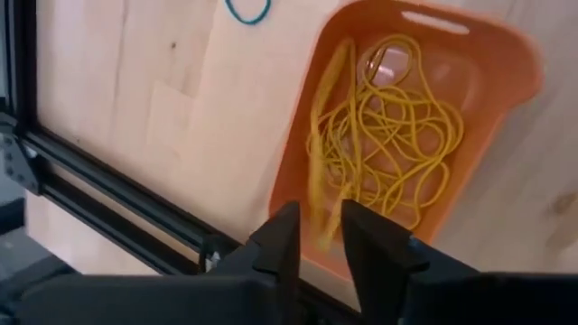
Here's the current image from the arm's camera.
1. Can you tell me how I should move the hand, sideways, vertically and forward or back, to get to the orange basket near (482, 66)? Give it in inches.
4 inches right, 2 inches up and 3 inches forward in the gripper frame.
